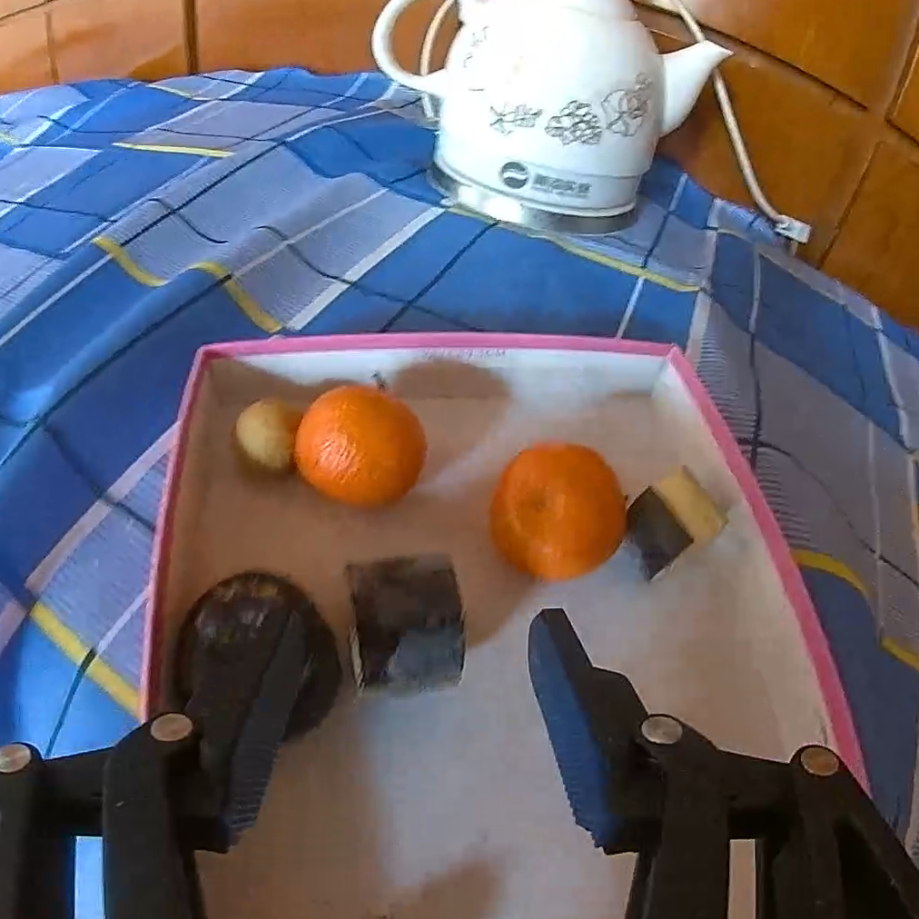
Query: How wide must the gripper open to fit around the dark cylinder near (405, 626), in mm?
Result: 26 millimetres
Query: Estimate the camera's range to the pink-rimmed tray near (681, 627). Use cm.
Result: 16 centimetres
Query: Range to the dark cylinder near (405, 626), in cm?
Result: 12 centimetres
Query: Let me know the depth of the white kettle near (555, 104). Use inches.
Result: 10 inches
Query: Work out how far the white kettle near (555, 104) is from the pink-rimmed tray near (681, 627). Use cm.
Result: 28 centimetres
